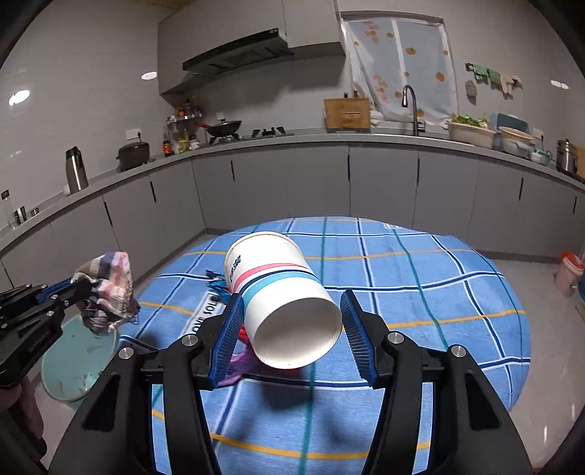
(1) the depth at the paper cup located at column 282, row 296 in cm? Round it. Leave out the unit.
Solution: 11
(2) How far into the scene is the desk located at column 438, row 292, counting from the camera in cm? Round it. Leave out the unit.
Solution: 28
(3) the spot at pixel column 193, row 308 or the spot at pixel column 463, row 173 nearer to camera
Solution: spot at pixel column 193, row 308
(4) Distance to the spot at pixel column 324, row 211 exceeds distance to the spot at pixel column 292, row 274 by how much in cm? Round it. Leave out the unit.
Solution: 136
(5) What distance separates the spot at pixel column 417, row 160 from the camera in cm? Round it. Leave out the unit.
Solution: 112
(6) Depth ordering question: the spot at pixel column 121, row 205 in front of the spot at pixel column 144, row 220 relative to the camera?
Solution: yep
